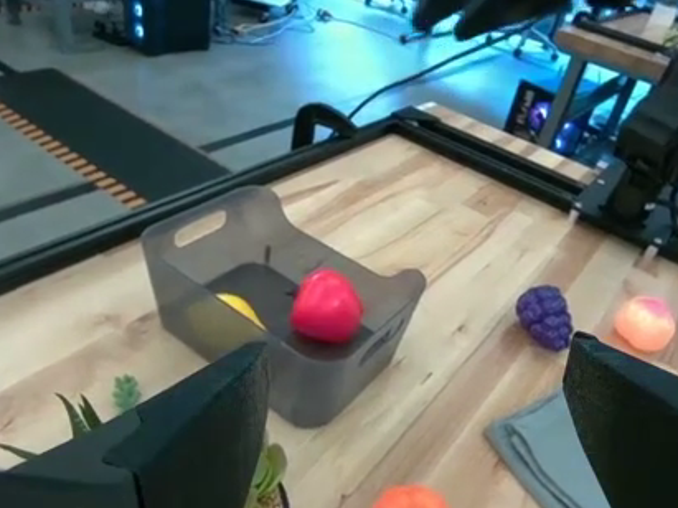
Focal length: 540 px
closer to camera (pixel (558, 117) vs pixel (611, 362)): pixel (611, 362)
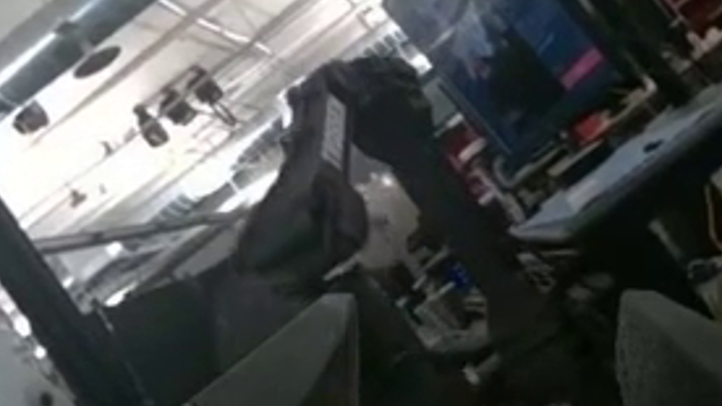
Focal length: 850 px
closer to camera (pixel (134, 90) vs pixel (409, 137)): pixel (409, 137)
